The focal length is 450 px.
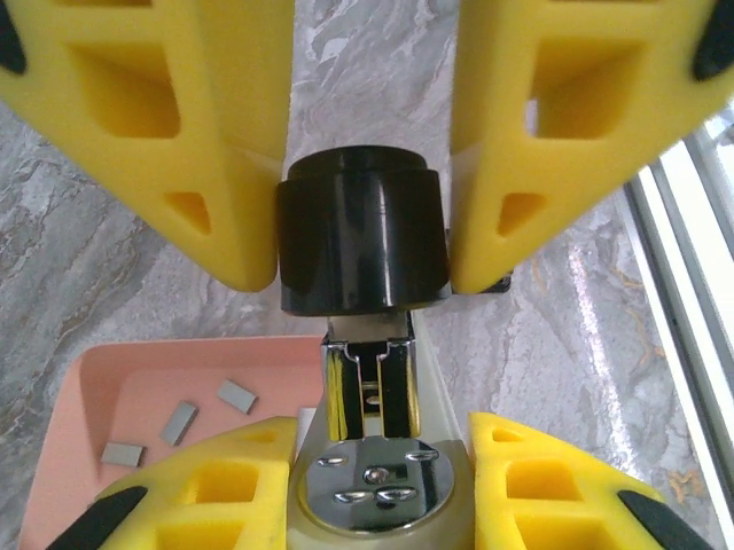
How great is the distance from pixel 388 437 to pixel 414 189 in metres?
0.039

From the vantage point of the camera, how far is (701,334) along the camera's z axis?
10.76 inches

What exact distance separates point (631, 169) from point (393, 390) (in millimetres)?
45

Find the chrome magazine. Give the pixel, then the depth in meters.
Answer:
(367, 379), 0.072 meters

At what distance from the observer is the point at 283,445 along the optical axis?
0.077 m

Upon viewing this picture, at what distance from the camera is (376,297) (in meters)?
0.060

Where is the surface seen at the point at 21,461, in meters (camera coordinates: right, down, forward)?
(-0.234, 0.124, 0.297)

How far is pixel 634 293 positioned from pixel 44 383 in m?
0.410

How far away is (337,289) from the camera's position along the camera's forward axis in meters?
0.060

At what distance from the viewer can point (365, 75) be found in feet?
1.300

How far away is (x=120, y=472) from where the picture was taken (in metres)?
0.283

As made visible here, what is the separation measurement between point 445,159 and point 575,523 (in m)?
0.318

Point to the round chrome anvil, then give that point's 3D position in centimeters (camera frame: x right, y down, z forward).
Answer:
[381,482], at (0.1, 3.3, 7.2)

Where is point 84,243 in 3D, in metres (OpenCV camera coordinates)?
(-0.235, -0.026, 0.363)

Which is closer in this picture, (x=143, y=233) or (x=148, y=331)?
(x=148, y=331)

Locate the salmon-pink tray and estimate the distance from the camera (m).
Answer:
(116, 379), 0.300 m

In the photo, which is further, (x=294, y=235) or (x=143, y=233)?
(x=143, y=233)

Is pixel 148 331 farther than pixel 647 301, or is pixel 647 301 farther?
pixel 148 331

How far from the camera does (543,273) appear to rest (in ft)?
0.990

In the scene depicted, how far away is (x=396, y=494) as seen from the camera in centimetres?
7.1
